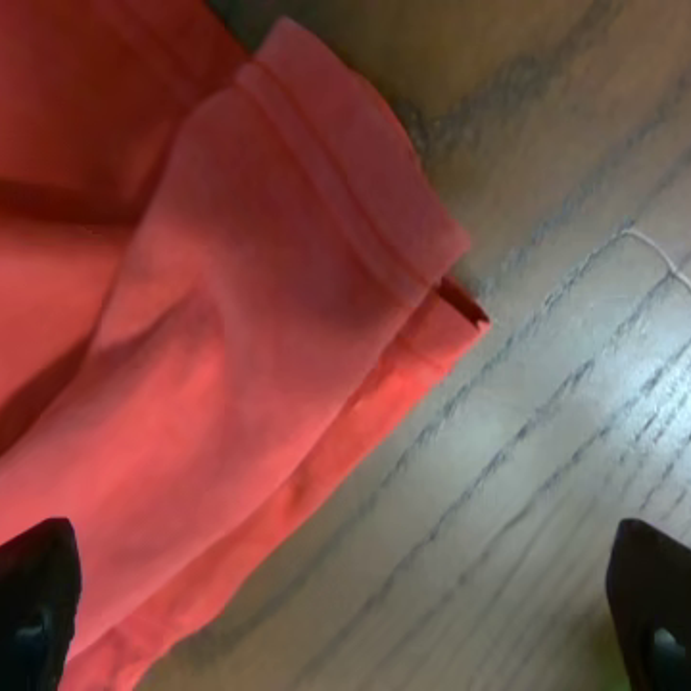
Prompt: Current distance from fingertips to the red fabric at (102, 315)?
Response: 107 mm

